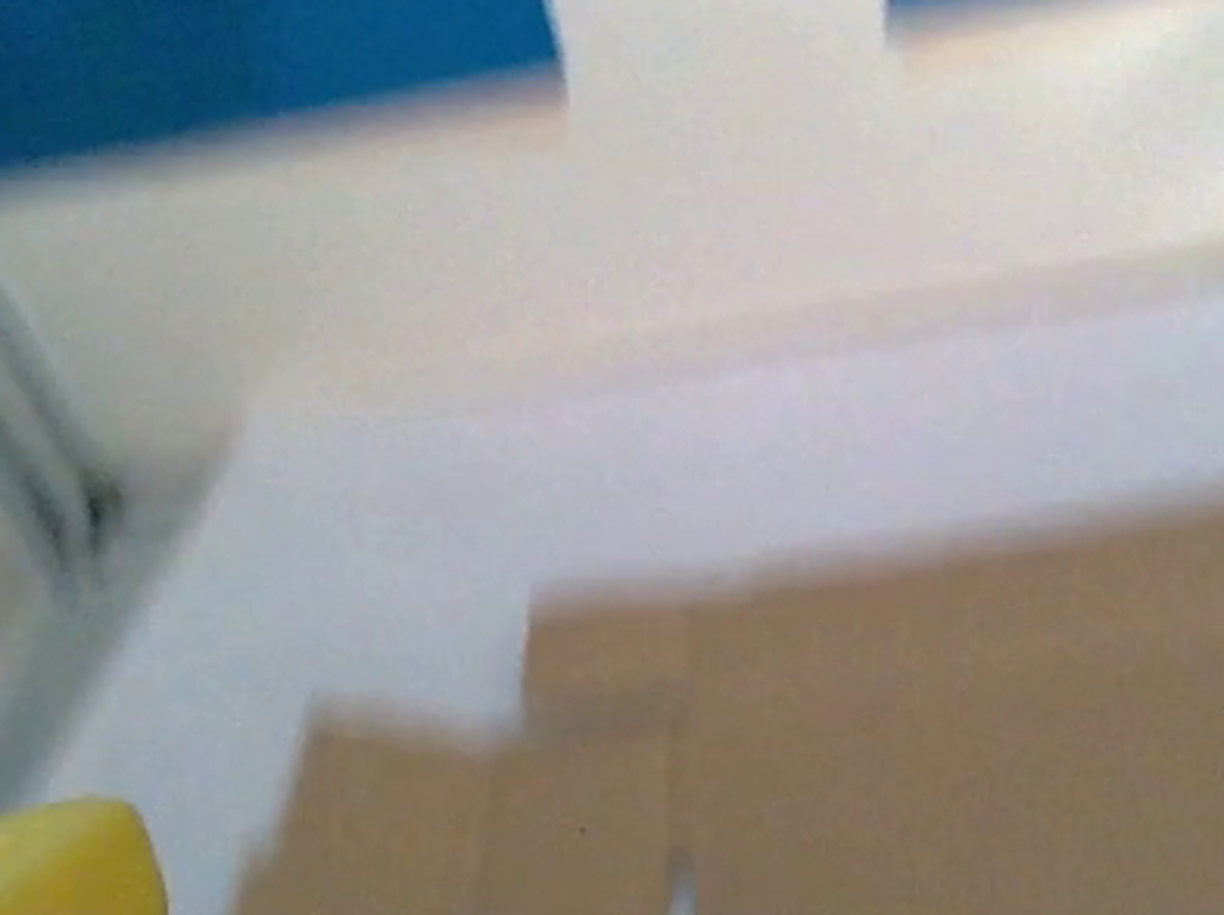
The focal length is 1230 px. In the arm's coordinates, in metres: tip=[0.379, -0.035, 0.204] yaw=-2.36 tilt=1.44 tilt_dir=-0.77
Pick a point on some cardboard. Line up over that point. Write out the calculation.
Cardboard: pixel (1029, 823)
Where the gripper would land: below the picture
Error right in the picture ~ 0.038 m
Error up in the picture ~ 0.146 m
Picture right, in the arm's axes = (cos(yaw), sin(yaw)) = (cos(-2.36), sin(-2.36)) = (-0.710, -0.704)
Picture up, in the arm's axes = (-sin(yaw), cos(yaw)) = (0.704, -0.710)
Move = error right * picture right + error up * picture up = 0.038 * (-0.710, -0.704) + 0.146 * (0.704, -0.710) = (0.076, -0.130) m
New position = tip + move = (0.379, -0.035) + (0.076, -0.130) = (0.455, -0.165) m
Length of the move = sqrt(0.076**2 + (-0.130)**2) = 0.151 m
Lined up before the move (within 0.02 m)? 0.151 >= 0.02, so no
